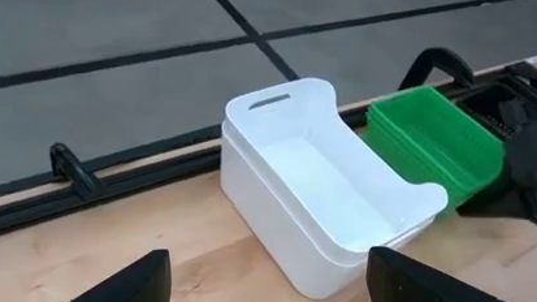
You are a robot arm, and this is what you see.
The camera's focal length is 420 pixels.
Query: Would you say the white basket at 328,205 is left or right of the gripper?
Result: right
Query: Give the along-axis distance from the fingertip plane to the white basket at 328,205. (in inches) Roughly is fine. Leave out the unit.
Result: 14
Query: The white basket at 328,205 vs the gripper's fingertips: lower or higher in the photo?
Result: higher
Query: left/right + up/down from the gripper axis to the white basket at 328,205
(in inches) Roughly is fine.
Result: right: 4, down: 5
